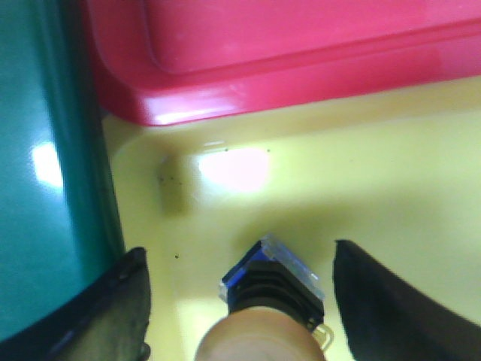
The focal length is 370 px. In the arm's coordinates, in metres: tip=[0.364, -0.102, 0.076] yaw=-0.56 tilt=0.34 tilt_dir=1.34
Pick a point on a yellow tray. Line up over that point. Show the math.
Yellow tray: at (378, 171)
Where the gripper would land: (259, 238)
Error right in the image ≈ 0.054 m
Error up in the image ≈ 0.028 m
Image right, in the arm's axes = (cos(yaw), sin(yaw)) = (cos(-0.56), sin(-0.56)) = (0.847, -0.531)
Image up, in the arm's axes = (-sin(yaw), cos(yaw)) = (0.531, 0.847)
Move = error right × image right + error up × image up = 0.054 × (0.847, -0.531) + 0.028 × (0.531, 0.847) = (0.061, -0.005) m
Goal = tip + move = (0.364, -0.102) + (0.061, -0.005) = (0.425, -0.107) m
Length of the move = √(0.061² + (-0.005)²) = 0.061 m
Lined up before the move (within 0.02 m)? 0.061 ≥ 0.02, so no
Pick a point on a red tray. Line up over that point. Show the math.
Red tray: at (174, 62)
Where the gripper would land: (259, 238)
Error right in the image ≈ -0.038 m
Error up in the image ≈ 0.083 m
Image right, in the arm's axes = (cos(yaw), sin(yaw)) = (cos(-0.56), sin(-0.56)) = (0.847, -0.531)
Image up, in the arm's axes = (-sin(yaw), cos(yaw)) = (0.531, 0.847)
Move = error right × image right + error up × image up = -0.038 × (0.847, -0.531) + 0.083 × (0.531, 0.847) = (0.012, 0.090) m
Goal = tip + move = (0.364, -0.102) + (0.012, 0.090) = (0.376, -0.012) m
Length of the move = √(0.012² + 0.090²) = 0.091 m
Lined up before the move (within 0.02 m)? 0.091 ≥ 0.02, so no
